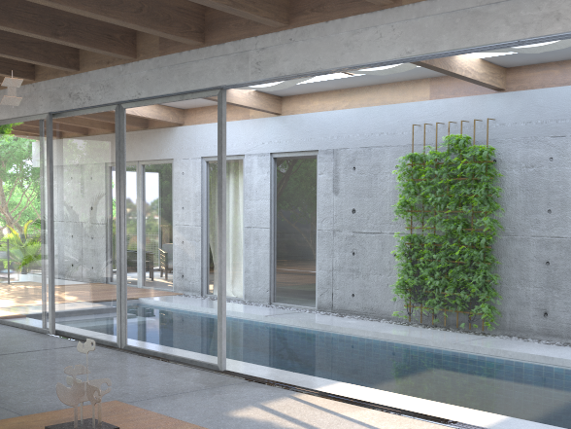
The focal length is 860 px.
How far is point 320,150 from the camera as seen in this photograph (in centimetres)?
1323

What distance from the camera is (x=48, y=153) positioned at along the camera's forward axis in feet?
35.3

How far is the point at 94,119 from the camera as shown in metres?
10.1

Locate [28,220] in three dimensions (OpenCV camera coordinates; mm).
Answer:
(-3291, 82, 11181)

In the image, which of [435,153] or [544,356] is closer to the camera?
[544,356]

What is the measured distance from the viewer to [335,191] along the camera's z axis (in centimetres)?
1300

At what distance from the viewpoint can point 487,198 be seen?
10.9 metres

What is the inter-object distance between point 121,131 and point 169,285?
187cm

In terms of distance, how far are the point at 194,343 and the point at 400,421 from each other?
294 centimetres

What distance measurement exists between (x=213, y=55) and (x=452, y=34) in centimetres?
274

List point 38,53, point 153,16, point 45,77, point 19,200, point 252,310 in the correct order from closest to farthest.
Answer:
1. point 153,16
2. point 38,53
3. point 45,77
4. point 19,200
5. point 252,310

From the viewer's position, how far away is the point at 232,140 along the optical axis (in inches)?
583

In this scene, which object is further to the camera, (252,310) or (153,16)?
(252,310)

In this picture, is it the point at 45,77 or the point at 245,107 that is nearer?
the point at 45,77

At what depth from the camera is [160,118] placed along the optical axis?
914cm

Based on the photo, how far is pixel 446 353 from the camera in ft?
32.3

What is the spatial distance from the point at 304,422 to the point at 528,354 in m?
3.99

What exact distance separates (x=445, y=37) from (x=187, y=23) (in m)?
2.85

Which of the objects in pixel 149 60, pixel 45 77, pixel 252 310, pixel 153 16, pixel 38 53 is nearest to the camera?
pixel 153 16

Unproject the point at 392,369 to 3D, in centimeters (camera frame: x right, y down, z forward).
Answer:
(112, 161, 886)

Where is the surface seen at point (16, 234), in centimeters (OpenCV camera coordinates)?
(-352, 27, 1144)

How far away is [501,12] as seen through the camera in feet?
19.4

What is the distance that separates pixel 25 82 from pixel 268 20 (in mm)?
4827
